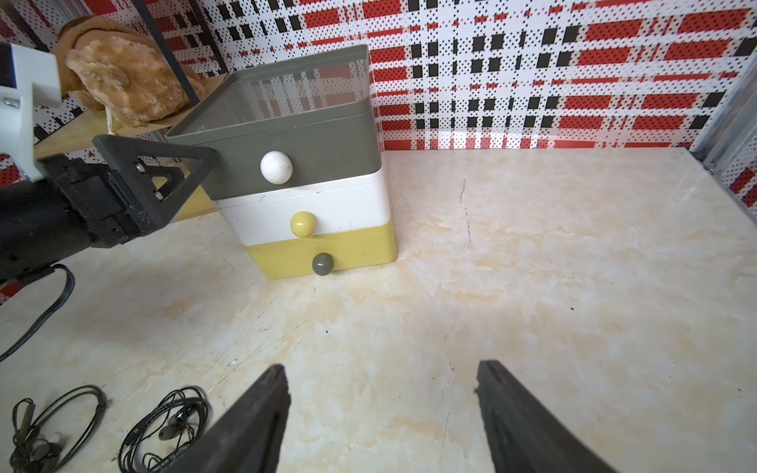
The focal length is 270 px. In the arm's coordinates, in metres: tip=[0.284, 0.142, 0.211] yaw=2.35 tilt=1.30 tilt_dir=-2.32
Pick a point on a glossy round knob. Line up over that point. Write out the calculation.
Glossy round knob: pixel (321, 261)
Spot straight below the gripper: below the picture
Error right in the picture: about -0.105 m
Error up in the picture: about 0.197 m
Picture right, in the arm's axes = (cos(yaw), sin(yaw)) = (cos(2.35), sin(2.35)) = (-0.703, 0.711)
Picture up, in the arm's axes = (-sin(yaw), cos(yaw)) = (-0.711, -0.703)
Move = error right * picture right + error up * picture up = -0.105 * (-0.703, 0.711) + 0.197 * (-0.711, -0.703) = (-0.066, -0.213) m
New position = tip + move = (0.284, 0.142) + (-0.066, -0.213) = (0.218, -0.071) m
Length of the move = sqrt((-0.066)^2 + (-0.213)^2) = 0.223 m
Lined up before the move (within 0.02 m)? 0.223 >= 0.02, so no
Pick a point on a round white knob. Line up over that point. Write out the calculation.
Round white knob: pixel (274, 163)
Spot straight below the gripper: below the picture
Error right in the picture: about -0.106 m
Error up in the picture: about 0.189 m
Picture right, in the arm's axes = (cos(yaw), sin(yaw)) = (cos(2.35), sin(2.35)) = (-0.703, 0.711)
Picture up, in the arm's axes = (-sin(yaw), cos(yaw)) = (-0.711, -0.703)
Move = error right * picture right + error up * picture up = -0.106 * (-0.703, 0.711) + 0.189 * (-0.711, -0.703) = (-0.060, -0.208) m
New position = tip + move = (0.284, 0.142) + (-0.060, -0.208) = (0.224, -0.066) m
Length of the move = sqrt((-0.060)^2 + (-0.208)^2) = 0.216 m
Lined up before the move (within 0.02 m)? 0.216 >= 0.02, so no
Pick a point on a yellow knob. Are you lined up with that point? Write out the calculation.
Yellow knob: pixel (303, 220)
Spot straight below the gripper: below the picture
Error right in the picture: about -0.104 m
Error up in the picture: about 0.194 m
Picture right, in the arm's axes = (cos(yaw), sin(yaw)) = (cos(2.35), sin(2.35)) = (-0.703, 0.711)
Picture up, in the arm's axes = (-sin(yaw), cos(yaw)) = (-0.711, -0.703)
Move = error right * picture right + error up * picture up = -0.104 * (-0.703, 0.711) + 0.194 * (-0.711, -0.703) = (-0.065, -0.210) m
New position = tip + move = (0.284, 0.142) + (-0.065, -0.210) = (0.219, -0.068) m
Length of the move = sqrt((-0.065)^2 + (-0.210)^2) = 0.220 m
Lined up (within 0.02 m)? 0.220 >= 0.02, so no
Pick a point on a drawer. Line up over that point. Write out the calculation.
Drawer: pixel (348, 204)
Spot straight below the gripper: below the picture
Error right in the picture: about -0.054 m
Error up in the picture: about 0.212 m
Picture right, in the arm's axes = (cos(yaw), sin(yaw)) = (cos(2.35), sin(2.35)) = (-0.703, 0.711)
Picture up, in the arm's axes = (-sin(yaw), cos(yaw)) = (-0.711, -0.703)
Move = error right * picture right + error up * picture up = -0.054 * (-0.703, 0.711) + 0.212 * (-0.711, -0.703) = (-0.113, -0.187) m
New position = tip + move = (0.284, 0.142) + (-0.113, -0.187) = (0.171, -0.045) m
Length of the move = sqrt((-0.113)^2 + (-0.187)^2) = 0.218 m
Lined up before the move (within 0.02 m)? 0.218 >= 0.02, so no
